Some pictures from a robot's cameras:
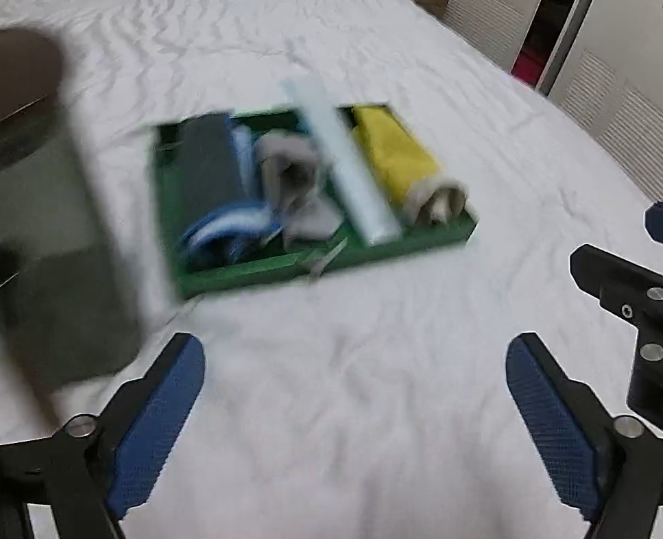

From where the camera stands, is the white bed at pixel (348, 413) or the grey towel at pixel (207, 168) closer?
white bed

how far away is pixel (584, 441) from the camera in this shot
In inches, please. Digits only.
3

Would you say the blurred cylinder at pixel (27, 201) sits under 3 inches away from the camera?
no

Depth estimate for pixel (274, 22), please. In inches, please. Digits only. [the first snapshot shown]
28

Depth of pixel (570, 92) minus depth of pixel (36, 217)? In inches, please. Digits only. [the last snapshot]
43

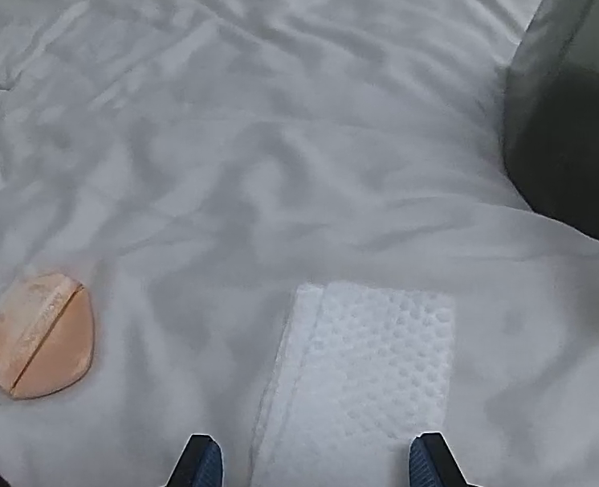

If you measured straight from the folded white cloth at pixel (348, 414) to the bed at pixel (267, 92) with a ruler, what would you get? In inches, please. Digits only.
6

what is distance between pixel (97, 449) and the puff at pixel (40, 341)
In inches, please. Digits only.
2

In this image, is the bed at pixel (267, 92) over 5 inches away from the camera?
yes

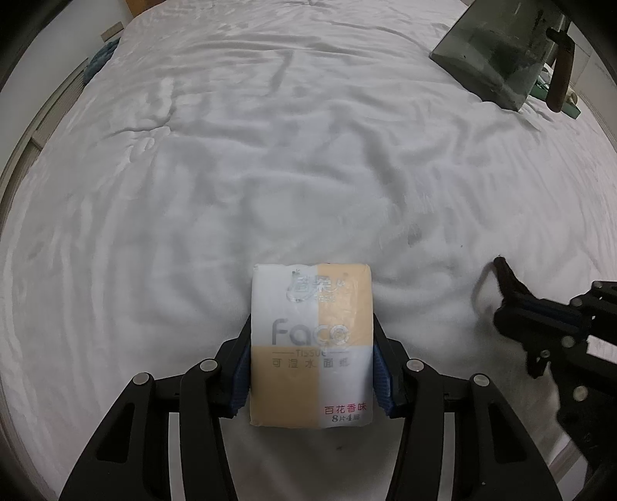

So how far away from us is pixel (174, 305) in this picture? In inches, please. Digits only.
5

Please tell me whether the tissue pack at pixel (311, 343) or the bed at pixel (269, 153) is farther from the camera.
bed

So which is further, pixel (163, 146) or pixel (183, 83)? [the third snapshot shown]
pixel (183, 83)

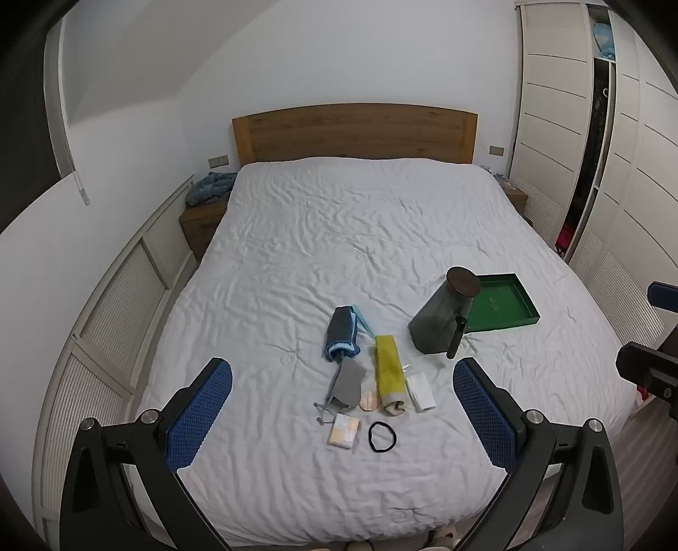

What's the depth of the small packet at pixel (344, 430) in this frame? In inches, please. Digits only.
20

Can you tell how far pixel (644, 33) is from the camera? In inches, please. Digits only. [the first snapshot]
37

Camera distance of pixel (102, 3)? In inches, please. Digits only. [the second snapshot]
13

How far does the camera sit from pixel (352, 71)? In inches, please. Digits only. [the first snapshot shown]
24

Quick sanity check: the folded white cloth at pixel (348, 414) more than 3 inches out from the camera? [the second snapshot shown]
yes

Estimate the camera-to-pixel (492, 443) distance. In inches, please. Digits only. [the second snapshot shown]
5

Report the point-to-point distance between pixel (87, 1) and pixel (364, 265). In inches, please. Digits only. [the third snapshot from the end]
13

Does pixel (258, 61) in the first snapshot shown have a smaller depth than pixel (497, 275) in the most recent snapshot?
yes

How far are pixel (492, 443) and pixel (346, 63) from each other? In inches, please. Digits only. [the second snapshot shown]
7

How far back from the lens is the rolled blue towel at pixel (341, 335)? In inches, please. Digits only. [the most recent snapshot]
26

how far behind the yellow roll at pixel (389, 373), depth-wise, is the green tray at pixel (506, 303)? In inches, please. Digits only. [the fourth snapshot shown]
8

